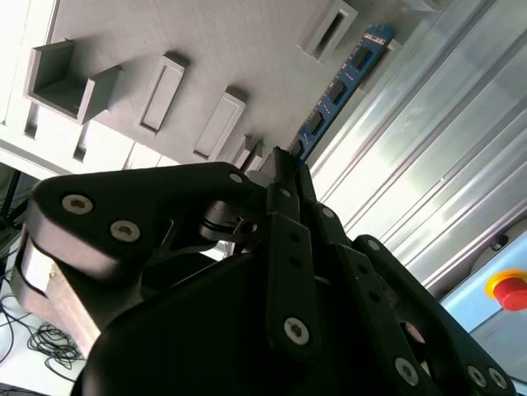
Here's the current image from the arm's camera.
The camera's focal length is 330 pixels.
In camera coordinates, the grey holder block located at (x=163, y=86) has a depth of 23 cm.
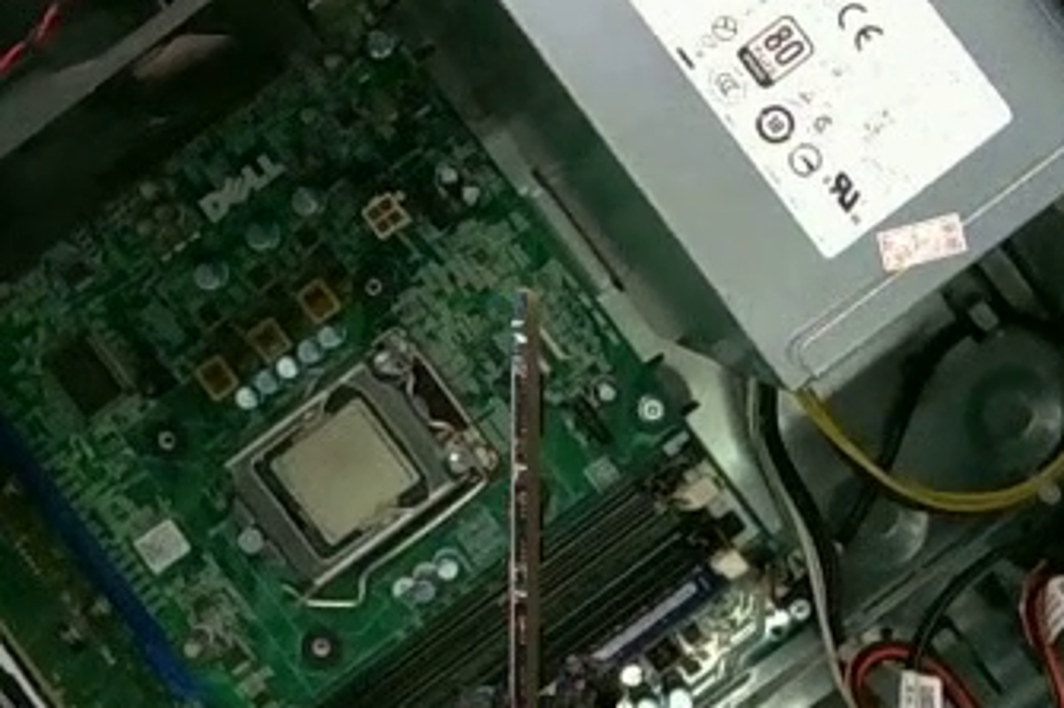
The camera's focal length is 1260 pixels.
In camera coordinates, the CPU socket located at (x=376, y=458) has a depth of 36 cm.
